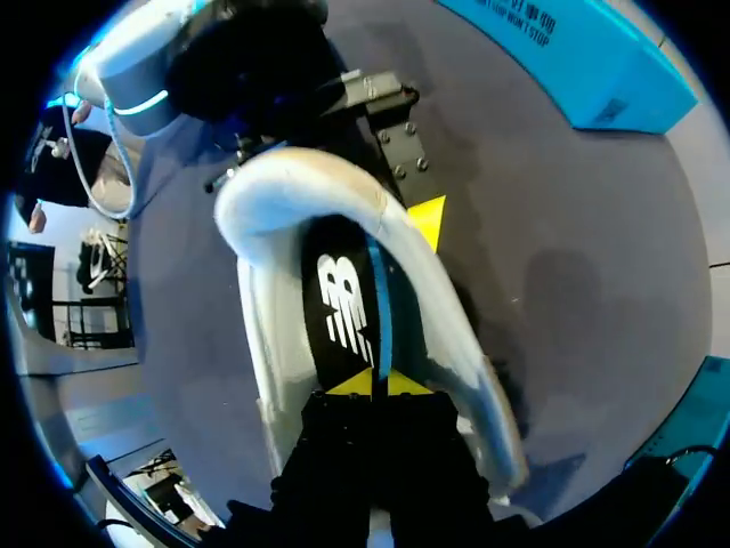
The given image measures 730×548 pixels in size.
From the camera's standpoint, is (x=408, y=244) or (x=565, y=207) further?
(x=565, y=207)

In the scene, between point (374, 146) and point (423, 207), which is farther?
point (374, 146)

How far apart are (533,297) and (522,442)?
0.405 ft

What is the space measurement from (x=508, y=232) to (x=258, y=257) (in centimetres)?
15.8

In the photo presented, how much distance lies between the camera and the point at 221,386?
7.17 inches

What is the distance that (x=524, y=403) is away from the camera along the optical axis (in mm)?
144

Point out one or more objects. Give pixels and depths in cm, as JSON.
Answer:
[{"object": "insole", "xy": [337, 297], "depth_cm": 11.8}]

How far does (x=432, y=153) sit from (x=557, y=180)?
110mm

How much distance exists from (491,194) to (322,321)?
14.5 centimetres

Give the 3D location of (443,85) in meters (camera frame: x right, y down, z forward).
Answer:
(0.059, -0.187, 0.168)

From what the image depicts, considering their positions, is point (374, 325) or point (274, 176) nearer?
point (274, 176)

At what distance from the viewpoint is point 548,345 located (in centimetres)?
14.5

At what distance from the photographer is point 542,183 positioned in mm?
151

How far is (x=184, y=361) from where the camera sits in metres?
0.192

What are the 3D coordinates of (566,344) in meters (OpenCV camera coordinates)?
(0.145, 0.050, 0.142)

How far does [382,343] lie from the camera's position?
107 millimetres

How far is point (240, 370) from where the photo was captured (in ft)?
0.589

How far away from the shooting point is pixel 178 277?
7.84 inches
